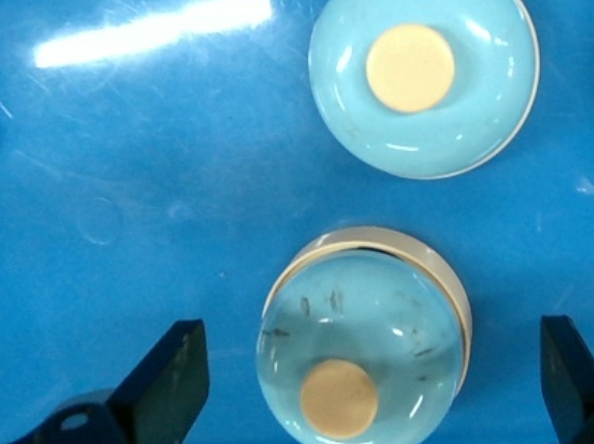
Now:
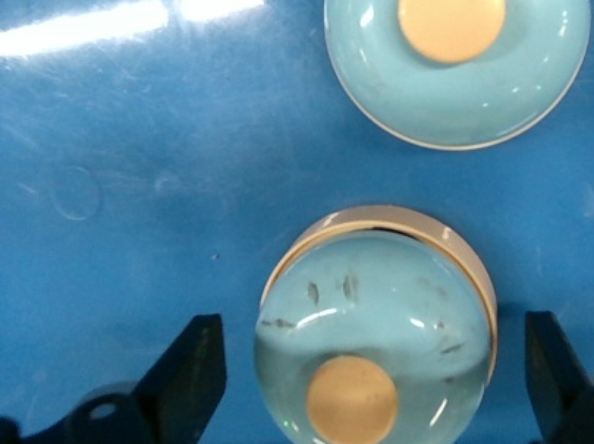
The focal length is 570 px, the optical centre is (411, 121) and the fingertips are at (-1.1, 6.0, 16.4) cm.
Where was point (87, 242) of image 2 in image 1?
[110, 264]
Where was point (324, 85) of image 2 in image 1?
[314, 122]
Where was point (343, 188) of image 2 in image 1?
[334, 211]
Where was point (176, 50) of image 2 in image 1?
[184, 94]
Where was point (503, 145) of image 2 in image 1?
[469, 172]
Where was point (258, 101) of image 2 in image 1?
[257, 138]
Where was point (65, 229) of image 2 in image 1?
[91, 252]
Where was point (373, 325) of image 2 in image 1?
[356, 333]
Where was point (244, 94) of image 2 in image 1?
[244, 131]
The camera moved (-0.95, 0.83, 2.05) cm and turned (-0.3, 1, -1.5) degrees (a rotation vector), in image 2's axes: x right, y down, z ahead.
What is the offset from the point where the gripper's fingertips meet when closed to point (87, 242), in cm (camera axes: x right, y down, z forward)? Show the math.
Match in image 1: (110, 264)
Lens distortion: small, but the shift is too small to rely on once the turn is undone
Estimated depth ≈ 16.8 cm
Right of the camera ≈ -9.7 cm
Down from the camera ≈ 3.6 cm
Offset = (right, down, depth) - fingertips = (-9.7, 3.6, 16.8) - (-1.1, 6.0, 16.4) = (-8.6, -2.4, 0.4) cm
If I closed now, would that point be between the fingertips? no
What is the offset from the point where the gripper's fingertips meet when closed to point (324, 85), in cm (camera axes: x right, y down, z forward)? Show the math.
Match in image 1: (314, 122)
Lens distortion: small
Corrected for the turn = (314, 122) rotated by (0.3, -1, 1.5) degrees = (304, 116)
Disparity in y = 116 - 85 = 31 px
Pixels from centre = 116 - 121 = -5 px
Depth = (focal length · move down - pixels from centre · move ahead) / disparity = (570 · 0.83 - (-5) · 2.05) / 31 = (473.1 - (-10.25)) / 31 = 483.35 / 31 = 15.6 cm
Right of the camera = (x - centre x) · depth / focal length = (324 - 411) · 15.6 / 570 = -2.4 cm
Down from the camera = (y - centre y) · depth / focal length = (85 - 121) · 15.6 / 570 = -1.0 cm
Offset = (right, down, depth) - fingertips = (-2.4, -1.0, 15.6) - (-1.1, 6.0, 16.4) = (-1.3, -7.0, -0.8) cm
If I closed now, would that point be between the fingertips? no
